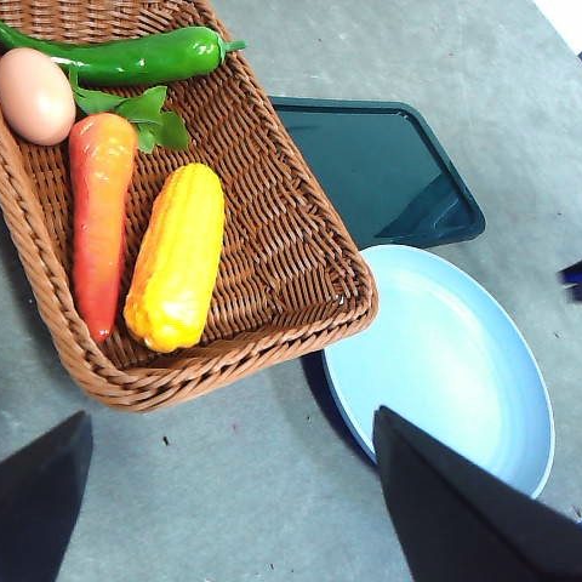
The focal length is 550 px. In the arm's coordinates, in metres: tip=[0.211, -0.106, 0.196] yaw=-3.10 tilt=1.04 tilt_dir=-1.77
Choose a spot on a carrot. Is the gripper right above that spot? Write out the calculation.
Carrot: at (100, 212)
Going straight down, the gripper lands at: (88, 570)
Gap right in the picture ~ -0.031 m (measured in the arm's xy plane; from this camera angle, the point appears right of the landing spot)
Gap up in the picture ~ 0.169 m
Picture right, in the arm's axes = (cos(yaw), sin(yaw)) = (cos(-3.10), sin(-3.10)) = (-0.999, -0.042)
Picture up, in the arm's axes = (-sin(yaw), cos(yaw)) = (0.042, -0.999)
Move = gap right * picture right + gap up * picture up = -0.031 * (-0.999, -0.042) + 0.169 * (0.042, -0.999) = (0.038, -0.168) m
Goal = tip + move = (0.211, -0.106) + (0.038, -0.168) = (0.249, -0.274) m
Length of the move = sqrt(0.038**2 + (-0.168)**2) = 0.172 m
Lined up (within 0.02 m)? 0.172 >= 0.02, so no
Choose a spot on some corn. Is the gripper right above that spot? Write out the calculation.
Corn: at (177, 257)
Going straight down, the gripper lands at: (88, 570)
Gap right in the picture ~ 0.012 m
Gap up in the picture ~ 0.141 m
Picture right, in the arm's axes = (cos(yaw), sin(yaw)) = (cos(-3.10), sin(-3.10)) = (-0.999, -0.042)
Picture up, in the arm's axes = (-sin(yaw), cos(yaw)) = (0.042, -0.999)
Move = gap right * picture right + gap up * picture up = 0.012 * (-0.999, -0.042) + 0.141 * (0.042, -0.999) = (-0.006, -0.141) m
Goal = tip + move = (0.211, -0.106) + (-0.006, -0.141) = (0.205, -0.247) m
Length of the move = sqrt((-0.006)**2 + (-0.141)**2) = 0.141 m
Lined up (within 0.02 m)? 0.141 >= 0.02, so no
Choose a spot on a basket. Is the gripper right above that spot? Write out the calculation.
Basket: at (303, 262)
Going straight down, the gripper lands at: (88, 570)
Gap right in the picture ~ 0.103 m
Gap up in the picture ~ 0.182 m
Picture right, in the arm's axes = (cos(yaw), sin(yaw)) = (cos(-3.10), sin(-3.10)) = (-0.999, -0.042)
Picture up, in the arm's axes = (-sin(yaw), cos(yaw)) = (0.042, -0.999)
Move = gap right * picture right + gap up * picture up = 0.103 * (-0.999, -0.042) + 0.182 * (0.042, -0.999) = (-0.095, -0.186) m
Goal = tip + move = (0.211, -0.106) + (-0.095, -0.186) = (0.116, -0.292) m
Length of the move = sqrt((-0.095)**2 + (-0.186)**2) = 0.209 m
Lined up (within 0.02 m)? 0.209 >= 0.02, so no
